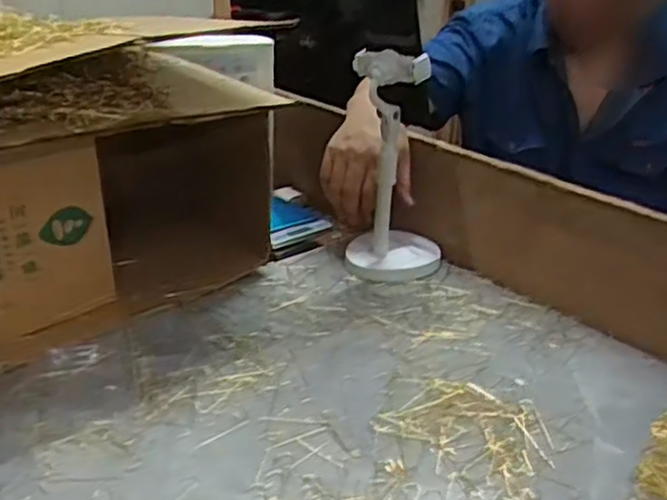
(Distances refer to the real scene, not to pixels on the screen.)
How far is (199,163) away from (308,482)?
62.6cm

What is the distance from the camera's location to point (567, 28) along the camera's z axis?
1.26 meters

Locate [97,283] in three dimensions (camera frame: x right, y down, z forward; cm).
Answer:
(-25.1, 3.6, 74.5)

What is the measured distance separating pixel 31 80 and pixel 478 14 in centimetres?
89.7

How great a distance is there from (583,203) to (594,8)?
572 mm

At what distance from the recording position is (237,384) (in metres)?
0.66

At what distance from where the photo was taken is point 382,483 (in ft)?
1.78

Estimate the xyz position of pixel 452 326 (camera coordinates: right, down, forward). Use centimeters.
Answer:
(13.3, 8.5, 77.9)

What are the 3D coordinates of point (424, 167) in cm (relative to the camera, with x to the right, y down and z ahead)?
(12.1, -11.0, 93.3)

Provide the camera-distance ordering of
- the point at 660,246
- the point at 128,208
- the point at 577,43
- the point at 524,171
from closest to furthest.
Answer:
the point at 660,246 < the point at 524,171 < the point at 128,208 < the point at 577,43

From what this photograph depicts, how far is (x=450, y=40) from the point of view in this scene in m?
1.27

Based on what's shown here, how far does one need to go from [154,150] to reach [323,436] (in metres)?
0.63

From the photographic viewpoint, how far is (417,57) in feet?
2.54

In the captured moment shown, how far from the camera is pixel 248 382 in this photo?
0.66m

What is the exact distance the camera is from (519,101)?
1329 millimetres

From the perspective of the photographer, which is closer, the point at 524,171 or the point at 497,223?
the point at 524,171

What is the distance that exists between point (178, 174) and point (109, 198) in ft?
0.39

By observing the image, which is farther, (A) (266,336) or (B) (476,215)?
(B) (476,215)

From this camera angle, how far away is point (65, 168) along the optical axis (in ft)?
2.29

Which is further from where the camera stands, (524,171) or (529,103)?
(529,103)

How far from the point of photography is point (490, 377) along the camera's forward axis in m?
0.69

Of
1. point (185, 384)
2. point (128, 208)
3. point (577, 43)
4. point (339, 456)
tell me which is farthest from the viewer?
point (577, 43)

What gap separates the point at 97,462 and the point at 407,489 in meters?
0.25
